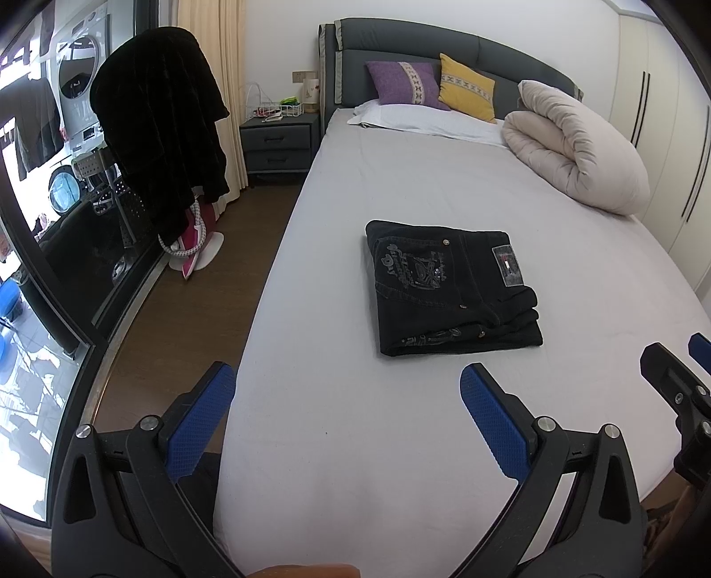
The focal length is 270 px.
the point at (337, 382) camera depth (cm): 30
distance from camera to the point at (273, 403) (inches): 11
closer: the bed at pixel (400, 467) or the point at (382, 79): bed at pixel (400, 467)
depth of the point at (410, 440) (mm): 249
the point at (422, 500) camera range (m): 0.20
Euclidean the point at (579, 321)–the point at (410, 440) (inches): 15
